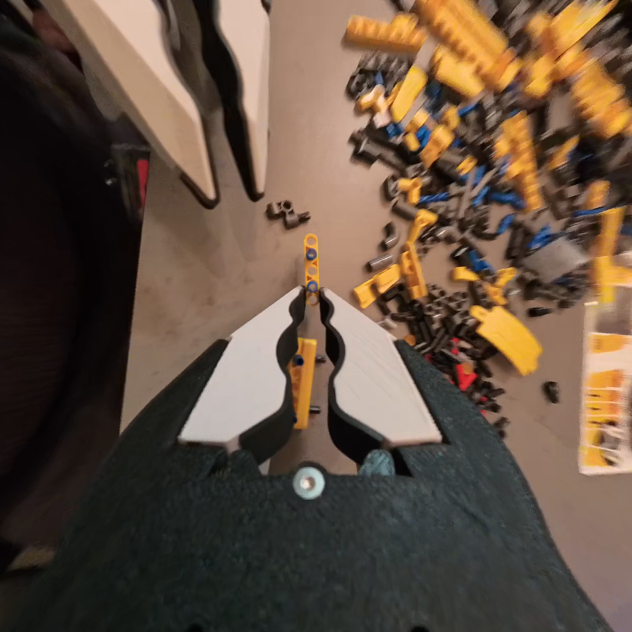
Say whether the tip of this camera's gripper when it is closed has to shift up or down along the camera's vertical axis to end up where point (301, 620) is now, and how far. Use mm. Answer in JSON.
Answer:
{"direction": "down", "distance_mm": 57}

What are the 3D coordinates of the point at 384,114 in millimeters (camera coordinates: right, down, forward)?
(45, -133, 175)

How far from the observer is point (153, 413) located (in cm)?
7.0

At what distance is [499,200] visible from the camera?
0.660 feet

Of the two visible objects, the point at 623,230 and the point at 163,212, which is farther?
the point at 623,230

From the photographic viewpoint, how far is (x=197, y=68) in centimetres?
15.8

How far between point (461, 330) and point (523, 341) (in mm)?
45

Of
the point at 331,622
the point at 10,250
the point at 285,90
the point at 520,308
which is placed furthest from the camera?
the point at 520,308

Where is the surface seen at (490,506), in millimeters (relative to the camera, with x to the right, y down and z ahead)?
(34, 38, 52)

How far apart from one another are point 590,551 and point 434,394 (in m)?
0.298

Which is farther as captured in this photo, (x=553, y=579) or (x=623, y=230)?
(x=623, y=230)

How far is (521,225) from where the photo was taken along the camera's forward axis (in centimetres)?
20.0

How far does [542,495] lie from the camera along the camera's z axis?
8.29 inches

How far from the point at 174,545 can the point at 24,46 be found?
0.362 metres

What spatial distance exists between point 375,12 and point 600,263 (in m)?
0.255

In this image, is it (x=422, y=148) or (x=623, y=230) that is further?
(x=623, y=230)

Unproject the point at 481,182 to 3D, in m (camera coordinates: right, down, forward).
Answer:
(0.121, -0.098, 0.194)

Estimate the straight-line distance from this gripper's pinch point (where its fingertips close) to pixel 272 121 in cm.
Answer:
11.3

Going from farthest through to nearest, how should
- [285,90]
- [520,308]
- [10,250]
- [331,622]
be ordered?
1. [520,308]
2. [285,90]
3. [10,250]
4. [331,622]

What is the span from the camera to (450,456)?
2.39 inches

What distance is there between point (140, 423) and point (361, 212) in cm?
16.7

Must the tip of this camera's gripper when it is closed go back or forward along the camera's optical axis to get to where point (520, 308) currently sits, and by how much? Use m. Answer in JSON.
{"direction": "forward", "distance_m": 0.055}

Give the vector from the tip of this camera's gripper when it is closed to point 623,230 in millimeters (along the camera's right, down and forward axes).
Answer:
(263, -59, 74)

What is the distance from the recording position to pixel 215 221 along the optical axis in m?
0.159

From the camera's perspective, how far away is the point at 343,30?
0.177 metres

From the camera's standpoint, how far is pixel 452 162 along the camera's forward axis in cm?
18.6

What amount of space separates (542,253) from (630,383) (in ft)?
0.506
